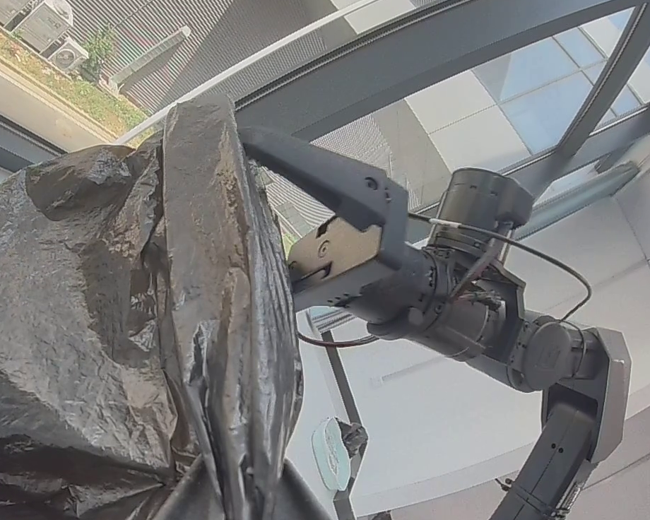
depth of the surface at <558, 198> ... 105.7 in
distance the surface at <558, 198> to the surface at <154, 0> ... 117.8 in
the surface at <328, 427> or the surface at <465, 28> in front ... the surface at <465, 28>
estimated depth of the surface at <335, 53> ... 33.5 in
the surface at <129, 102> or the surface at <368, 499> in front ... the surface at <129, 102>
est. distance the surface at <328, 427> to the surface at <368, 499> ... 18.2 in
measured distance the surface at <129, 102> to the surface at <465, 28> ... 32.3 in
